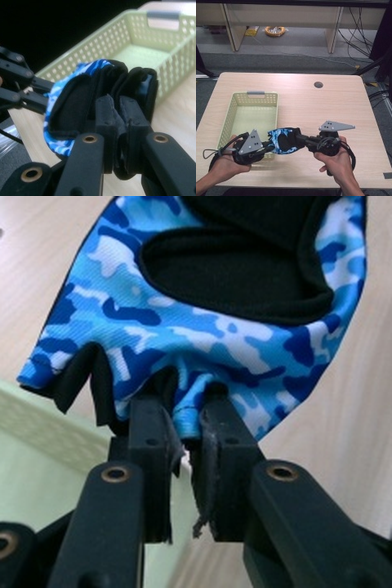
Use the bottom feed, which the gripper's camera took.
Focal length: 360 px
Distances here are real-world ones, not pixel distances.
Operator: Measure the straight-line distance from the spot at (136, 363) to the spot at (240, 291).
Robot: 0.035 m
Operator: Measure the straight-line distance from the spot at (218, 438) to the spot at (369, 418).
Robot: 0.212 m
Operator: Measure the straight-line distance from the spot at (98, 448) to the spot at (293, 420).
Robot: 0.137 m
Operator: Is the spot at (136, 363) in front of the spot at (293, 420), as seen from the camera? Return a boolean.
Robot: true
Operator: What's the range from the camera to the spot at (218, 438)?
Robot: 0.073 m
